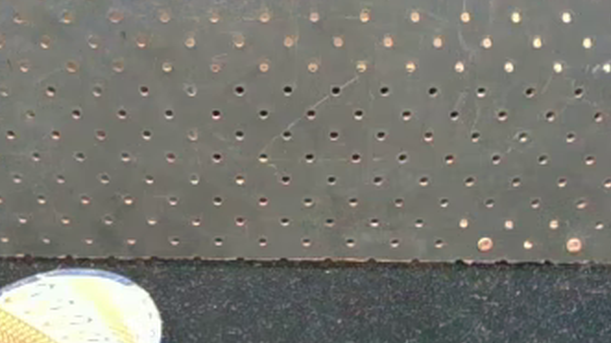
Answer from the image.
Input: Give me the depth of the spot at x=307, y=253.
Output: approximately 35.9 cm
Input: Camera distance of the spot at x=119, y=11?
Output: approximately 30.5 cm
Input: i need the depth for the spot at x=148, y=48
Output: approximately 31.2 cm
